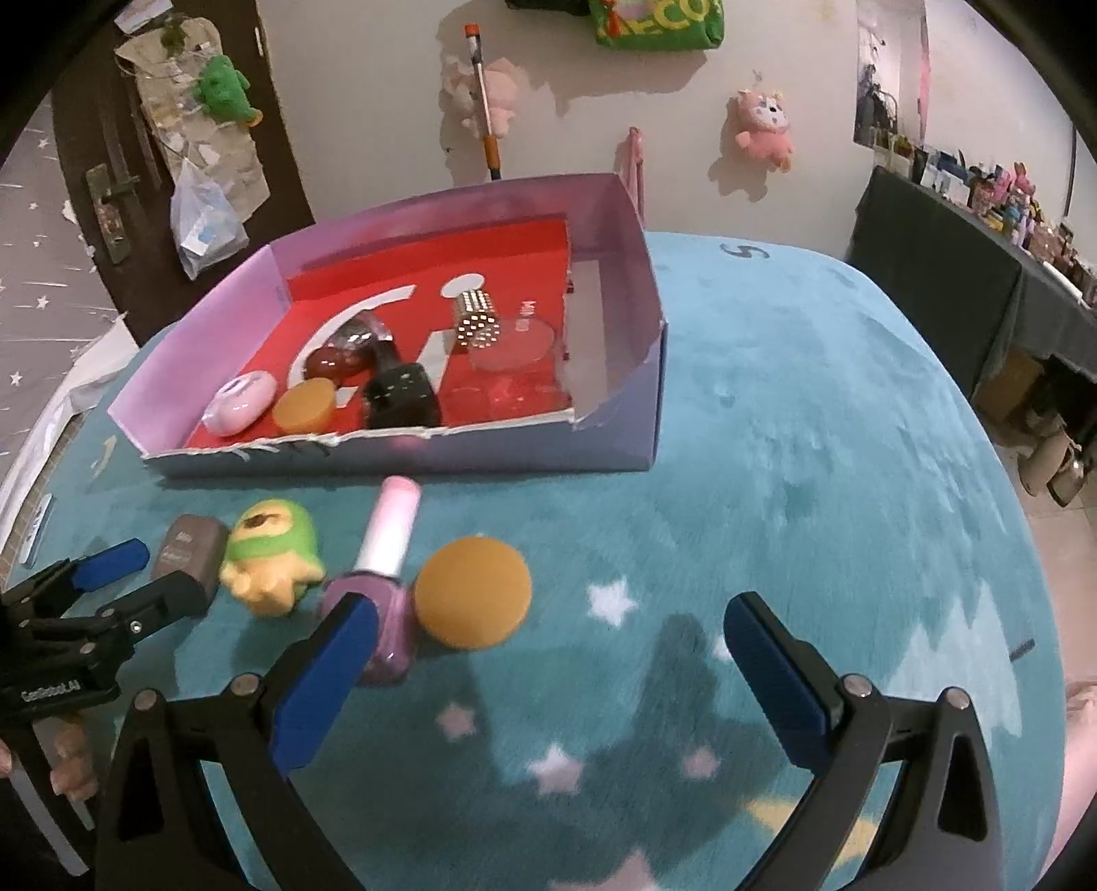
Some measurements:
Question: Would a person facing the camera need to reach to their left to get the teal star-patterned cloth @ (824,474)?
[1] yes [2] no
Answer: 1

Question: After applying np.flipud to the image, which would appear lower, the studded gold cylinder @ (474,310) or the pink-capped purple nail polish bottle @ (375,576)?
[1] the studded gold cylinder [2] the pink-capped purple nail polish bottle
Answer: 1

